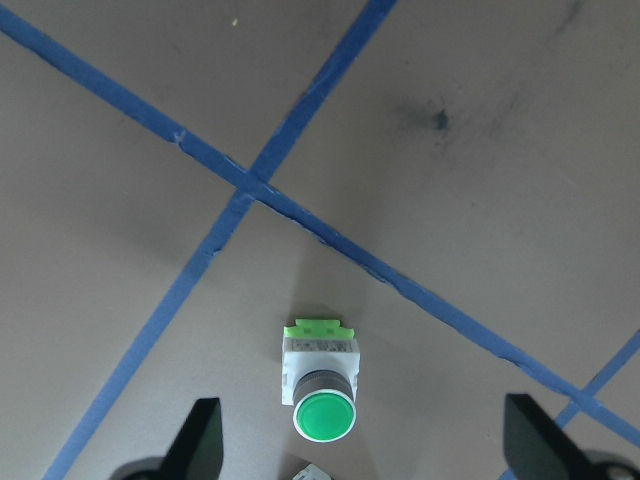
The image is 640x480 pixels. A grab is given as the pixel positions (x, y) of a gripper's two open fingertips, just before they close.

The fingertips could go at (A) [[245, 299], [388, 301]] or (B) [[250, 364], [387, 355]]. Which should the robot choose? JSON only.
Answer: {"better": "B", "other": "misses"}

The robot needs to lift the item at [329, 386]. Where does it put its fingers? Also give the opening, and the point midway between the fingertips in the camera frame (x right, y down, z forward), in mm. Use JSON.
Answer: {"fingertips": [[260, 372], [376, 372]], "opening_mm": 58, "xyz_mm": [-3, 67, 229]}

